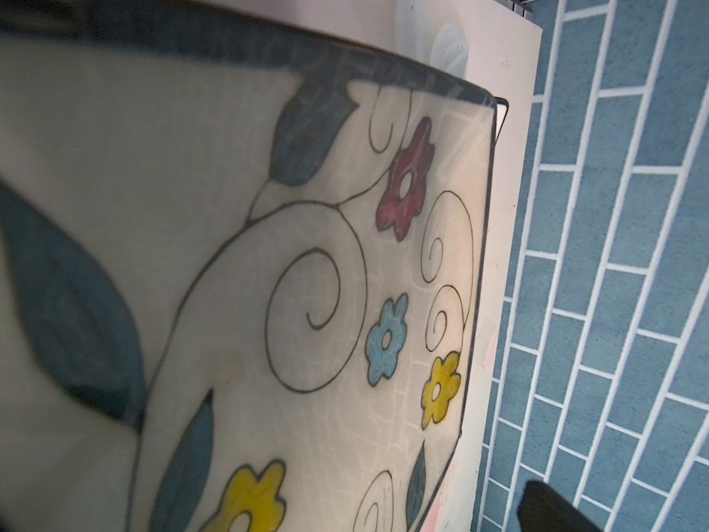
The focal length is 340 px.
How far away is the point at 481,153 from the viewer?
0.181m

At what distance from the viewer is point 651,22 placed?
0.314 meters

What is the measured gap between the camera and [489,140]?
0.603ft

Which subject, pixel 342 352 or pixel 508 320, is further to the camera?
pixel 508 320

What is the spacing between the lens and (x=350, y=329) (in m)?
0.120

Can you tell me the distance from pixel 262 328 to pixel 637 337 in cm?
44.1

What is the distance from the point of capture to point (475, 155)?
0.573ft

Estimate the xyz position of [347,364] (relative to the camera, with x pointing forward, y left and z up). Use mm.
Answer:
(122, 3, -34)

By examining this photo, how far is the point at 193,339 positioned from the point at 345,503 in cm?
10.1

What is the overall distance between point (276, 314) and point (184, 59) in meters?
0.055

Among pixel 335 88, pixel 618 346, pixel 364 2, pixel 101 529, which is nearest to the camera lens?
pixel 101 529

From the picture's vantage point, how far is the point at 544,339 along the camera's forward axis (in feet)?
1.424

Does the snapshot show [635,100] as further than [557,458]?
No

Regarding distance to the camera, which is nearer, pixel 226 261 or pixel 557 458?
pixel 226 261

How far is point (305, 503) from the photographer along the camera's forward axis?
11.0 centimetres

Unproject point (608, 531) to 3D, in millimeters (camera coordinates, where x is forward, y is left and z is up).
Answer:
(442, -351, -342)

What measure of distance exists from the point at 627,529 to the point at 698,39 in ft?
1.693

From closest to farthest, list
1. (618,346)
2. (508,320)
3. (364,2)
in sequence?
(364,2) → (618,346) → (508,320)

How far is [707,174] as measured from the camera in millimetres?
311

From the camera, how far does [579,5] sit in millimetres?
341

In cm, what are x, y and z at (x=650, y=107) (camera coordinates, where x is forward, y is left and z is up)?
(32.5, -26.6, 13.1)

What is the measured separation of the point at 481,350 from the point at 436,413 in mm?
215
